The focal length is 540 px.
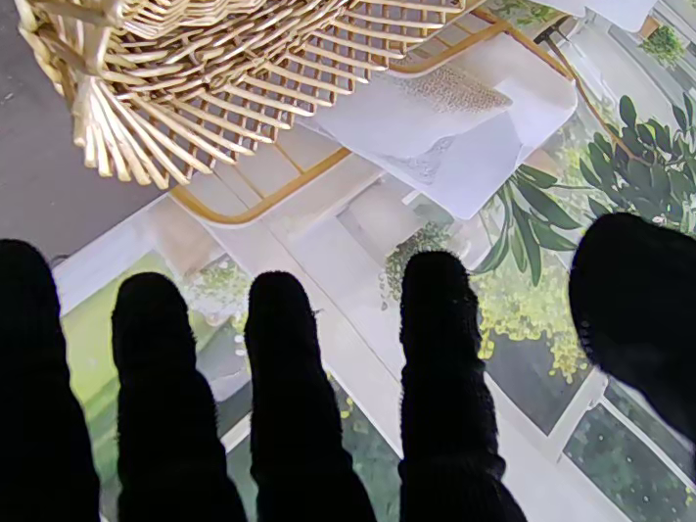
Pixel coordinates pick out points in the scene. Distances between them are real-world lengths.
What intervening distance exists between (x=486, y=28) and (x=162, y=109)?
534 mm

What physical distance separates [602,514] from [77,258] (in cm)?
54.3

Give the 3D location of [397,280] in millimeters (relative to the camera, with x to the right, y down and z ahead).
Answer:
(47, 19, 537)

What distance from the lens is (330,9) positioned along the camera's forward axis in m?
0.301

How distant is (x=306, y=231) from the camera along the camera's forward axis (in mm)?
521

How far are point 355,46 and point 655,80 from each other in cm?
69.0

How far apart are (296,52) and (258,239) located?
0.240m

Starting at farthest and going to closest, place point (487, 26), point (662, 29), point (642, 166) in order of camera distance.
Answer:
point (662, 29), point (642, 166), point (487, 26)

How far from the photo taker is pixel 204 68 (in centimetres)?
25.7

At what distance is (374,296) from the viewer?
1.714 ft

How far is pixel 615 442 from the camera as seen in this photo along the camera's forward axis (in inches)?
22.51

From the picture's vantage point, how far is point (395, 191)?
566 millimetres

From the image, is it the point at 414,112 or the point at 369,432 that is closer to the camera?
the point at 369,432

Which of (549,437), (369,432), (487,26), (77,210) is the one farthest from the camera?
(487,26)

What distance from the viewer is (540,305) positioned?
603mm

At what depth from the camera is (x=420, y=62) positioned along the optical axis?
0.620 metres

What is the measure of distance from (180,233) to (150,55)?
0.901 ft

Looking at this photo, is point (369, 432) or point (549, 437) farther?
point (549, 437)

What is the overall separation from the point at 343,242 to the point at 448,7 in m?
0.242

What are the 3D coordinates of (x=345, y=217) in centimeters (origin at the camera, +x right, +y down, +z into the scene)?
(-0.5, -4.3, 53.8)

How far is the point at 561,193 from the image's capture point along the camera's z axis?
0.664 metres

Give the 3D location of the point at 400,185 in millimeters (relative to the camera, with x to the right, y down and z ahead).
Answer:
(53, -79, 570)

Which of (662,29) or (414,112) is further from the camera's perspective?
(662,29)
